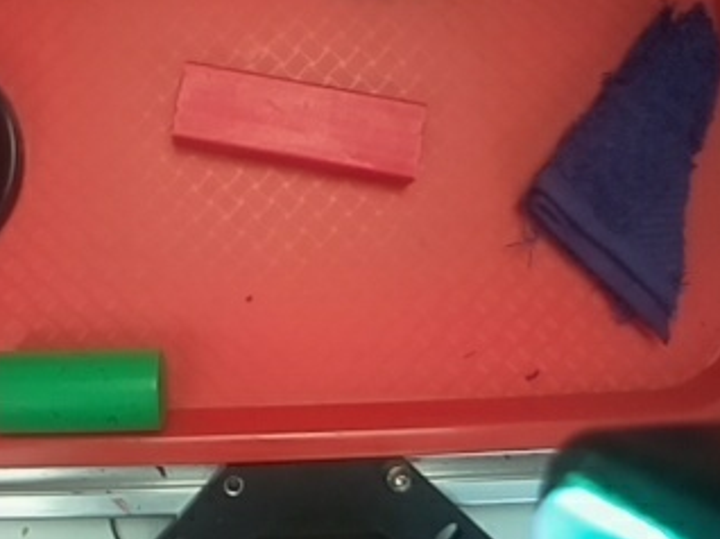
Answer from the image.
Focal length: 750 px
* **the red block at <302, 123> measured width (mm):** 29
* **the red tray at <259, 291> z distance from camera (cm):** 28.4
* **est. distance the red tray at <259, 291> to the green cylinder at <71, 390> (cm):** 7.8
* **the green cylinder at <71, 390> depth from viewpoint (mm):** 256
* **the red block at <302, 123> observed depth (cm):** 27.9
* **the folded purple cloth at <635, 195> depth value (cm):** 28.4
